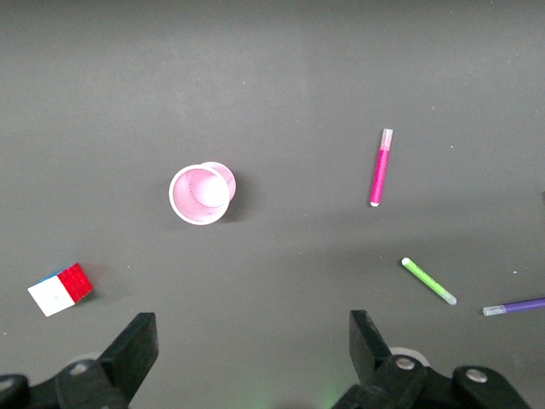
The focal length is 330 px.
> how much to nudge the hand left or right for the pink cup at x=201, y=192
Left: 119 millimetres.
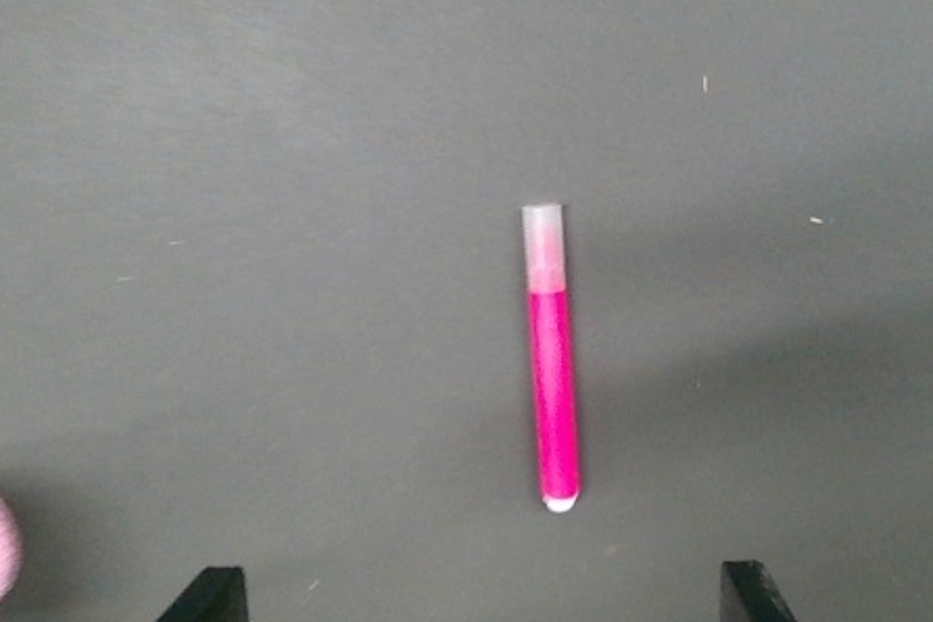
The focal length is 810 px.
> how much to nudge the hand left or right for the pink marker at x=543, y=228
Right: 12 millimetres.
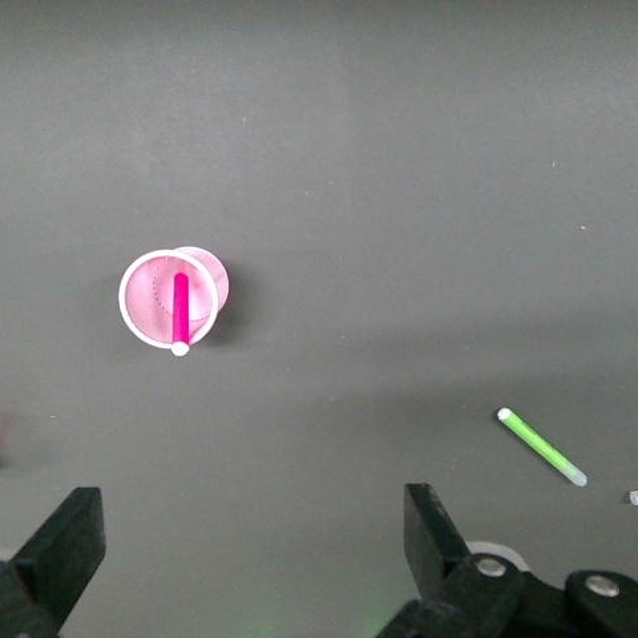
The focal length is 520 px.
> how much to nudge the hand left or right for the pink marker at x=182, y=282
Left: 94 millimetres.
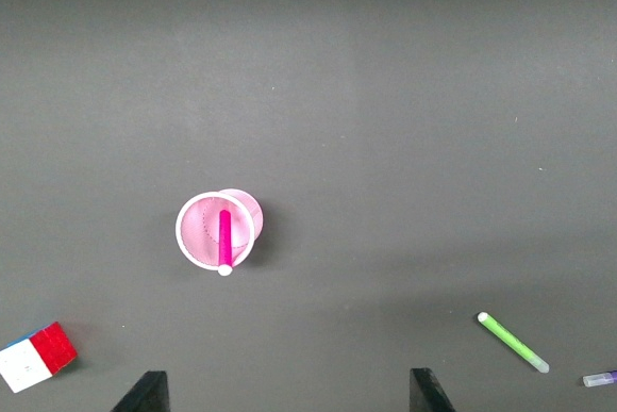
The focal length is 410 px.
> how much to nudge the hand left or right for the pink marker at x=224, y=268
Left: 93 millimetres.
